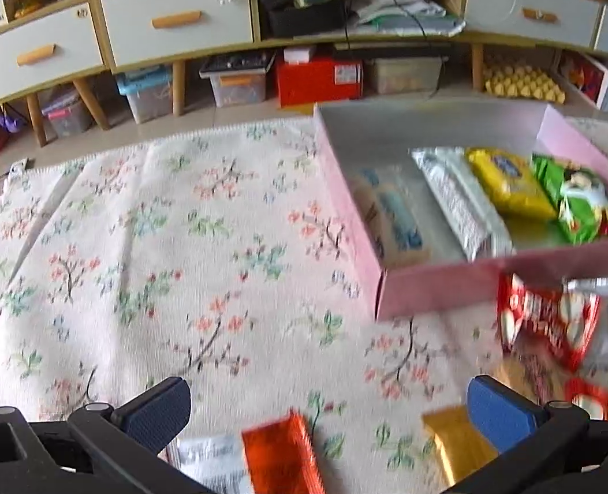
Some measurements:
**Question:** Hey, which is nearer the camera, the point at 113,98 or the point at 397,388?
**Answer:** The point at 397,388.

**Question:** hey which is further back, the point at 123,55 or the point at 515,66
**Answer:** The point at 515,66.

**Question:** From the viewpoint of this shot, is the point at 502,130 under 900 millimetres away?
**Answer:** Yep.

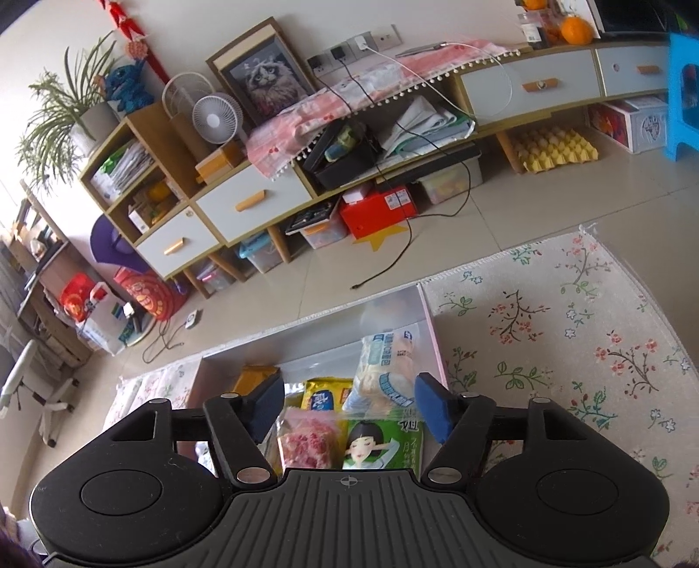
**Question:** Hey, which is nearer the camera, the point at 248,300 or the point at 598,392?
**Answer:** The point at 598,392.

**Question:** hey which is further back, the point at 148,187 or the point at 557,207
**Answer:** The point at 148,187.

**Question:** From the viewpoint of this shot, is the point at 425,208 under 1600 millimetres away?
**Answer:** Yep.

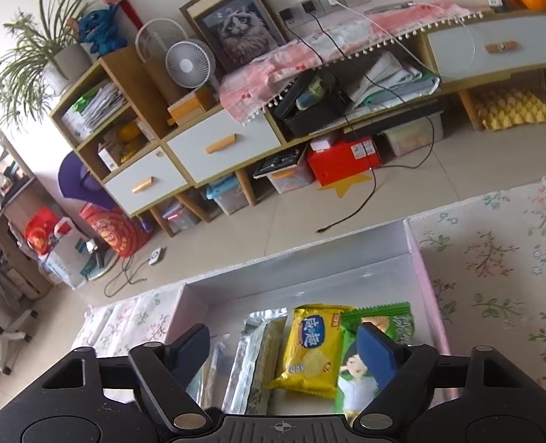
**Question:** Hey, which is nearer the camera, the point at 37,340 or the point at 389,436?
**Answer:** The point at 389,436.

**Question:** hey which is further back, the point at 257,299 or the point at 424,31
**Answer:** The point at 424,31.

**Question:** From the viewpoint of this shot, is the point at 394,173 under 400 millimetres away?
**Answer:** Nope.

